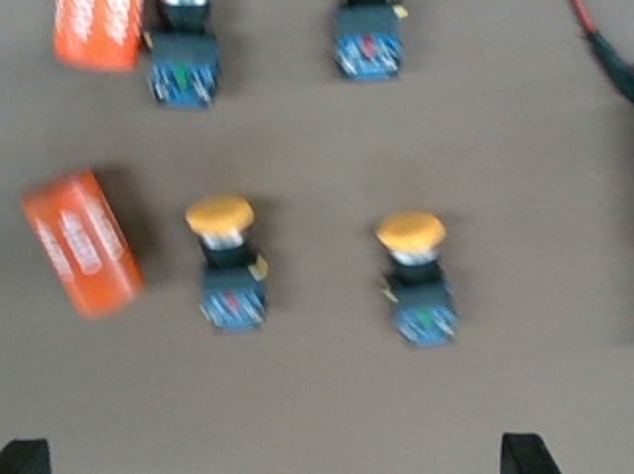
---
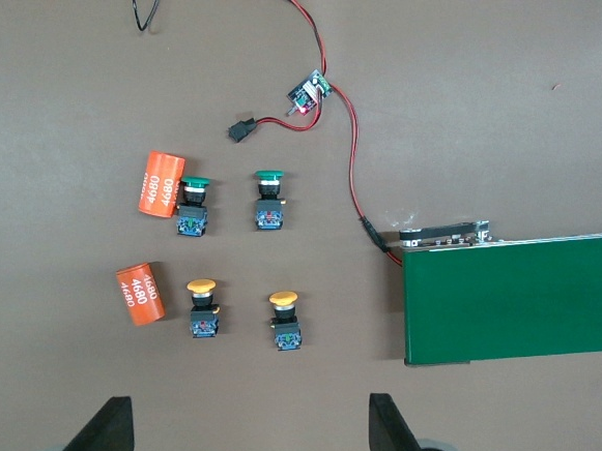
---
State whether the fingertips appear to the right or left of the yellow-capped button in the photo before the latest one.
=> left
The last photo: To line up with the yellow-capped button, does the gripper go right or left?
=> left
